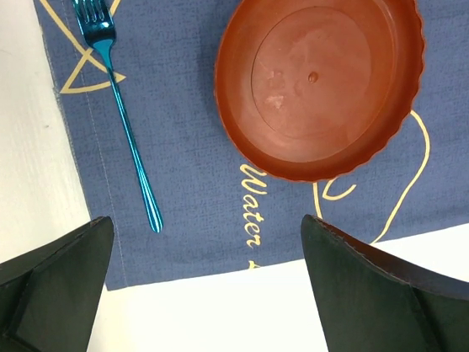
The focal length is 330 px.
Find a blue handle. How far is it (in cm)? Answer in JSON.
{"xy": [151, 207], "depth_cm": 29.3}
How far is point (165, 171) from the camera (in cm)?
28.3
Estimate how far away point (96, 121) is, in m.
0.263
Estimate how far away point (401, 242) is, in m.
0.346
